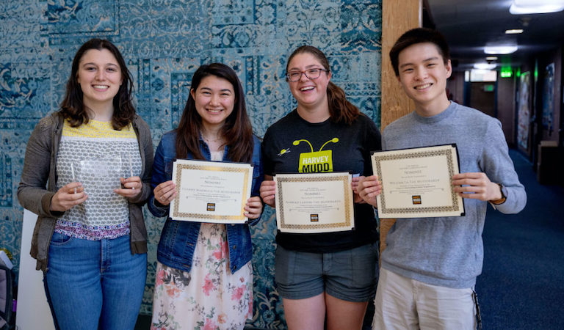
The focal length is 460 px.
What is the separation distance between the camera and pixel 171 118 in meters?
3.08

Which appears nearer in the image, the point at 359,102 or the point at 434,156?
the point at 434,156

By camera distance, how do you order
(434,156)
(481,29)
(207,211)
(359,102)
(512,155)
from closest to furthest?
(434,156) → (207,211) → (359,102) → (481,29) → (512,155)

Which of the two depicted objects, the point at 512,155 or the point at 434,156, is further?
the point at 512,155

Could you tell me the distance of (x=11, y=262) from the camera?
323 centimetres

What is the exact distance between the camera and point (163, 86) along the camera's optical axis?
120 inches

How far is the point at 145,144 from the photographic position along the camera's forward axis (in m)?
2.03

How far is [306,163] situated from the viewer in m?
1.92

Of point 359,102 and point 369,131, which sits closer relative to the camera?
point 369,131

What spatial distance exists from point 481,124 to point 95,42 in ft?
5.11

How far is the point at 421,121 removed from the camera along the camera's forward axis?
1707 mm

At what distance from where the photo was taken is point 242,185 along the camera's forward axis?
1.92m

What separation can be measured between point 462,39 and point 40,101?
9.02m

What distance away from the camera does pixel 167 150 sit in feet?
6.46

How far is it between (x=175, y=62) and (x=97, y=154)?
4.36ft

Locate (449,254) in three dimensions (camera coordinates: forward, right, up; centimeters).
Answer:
(160, 58, -31)

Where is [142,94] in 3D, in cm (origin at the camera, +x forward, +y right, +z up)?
(309, -95, 48)

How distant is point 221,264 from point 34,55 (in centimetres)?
229

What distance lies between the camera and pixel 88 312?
72.6 inches

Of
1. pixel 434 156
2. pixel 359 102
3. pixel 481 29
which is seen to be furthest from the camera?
pixel 481 29

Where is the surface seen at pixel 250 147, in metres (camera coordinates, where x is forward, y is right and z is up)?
(2.01, -0.14, 0.08)

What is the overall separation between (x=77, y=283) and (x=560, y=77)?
1113cm

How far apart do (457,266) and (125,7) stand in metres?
2.63
